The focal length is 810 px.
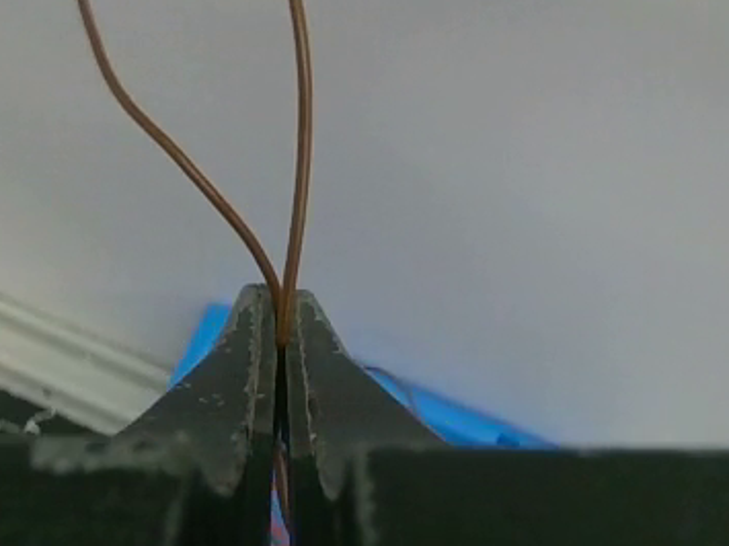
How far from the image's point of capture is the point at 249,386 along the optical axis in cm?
9.7

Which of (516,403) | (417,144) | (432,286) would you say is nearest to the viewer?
(417,144)

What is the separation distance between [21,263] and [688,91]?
40.6 centimetres

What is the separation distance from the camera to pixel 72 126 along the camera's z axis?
1.067 feet

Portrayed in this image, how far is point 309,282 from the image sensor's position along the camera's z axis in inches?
14.97

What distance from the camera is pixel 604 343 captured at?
344mm

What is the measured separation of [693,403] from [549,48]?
0.669ft

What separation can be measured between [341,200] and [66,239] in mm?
197

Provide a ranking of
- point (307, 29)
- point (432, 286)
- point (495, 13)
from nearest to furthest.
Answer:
point (495, 13) < point (307, 29) < point (432, 286)

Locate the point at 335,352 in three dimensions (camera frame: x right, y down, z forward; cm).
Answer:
(-0.4, 1.1, 11.2)

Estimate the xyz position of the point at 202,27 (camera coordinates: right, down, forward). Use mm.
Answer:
(-52, -79, 251)

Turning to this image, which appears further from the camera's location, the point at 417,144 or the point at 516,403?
the point at 516,403

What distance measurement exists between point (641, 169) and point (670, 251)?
0.138 ft

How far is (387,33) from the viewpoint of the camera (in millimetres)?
230

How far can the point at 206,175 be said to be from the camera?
1.074 feet

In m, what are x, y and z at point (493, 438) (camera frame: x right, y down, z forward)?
(0.065, 0.084, 0.431)

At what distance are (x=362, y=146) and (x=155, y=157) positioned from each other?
0.100m

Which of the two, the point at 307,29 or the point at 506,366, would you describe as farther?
the point at 506,366

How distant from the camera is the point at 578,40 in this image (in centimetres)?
21.4

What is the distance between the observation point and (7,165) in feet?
1.235

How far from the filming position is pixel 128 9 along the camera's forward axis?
25.2 centimetres

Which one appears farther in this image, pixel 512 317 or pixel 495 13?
pixel 512 317
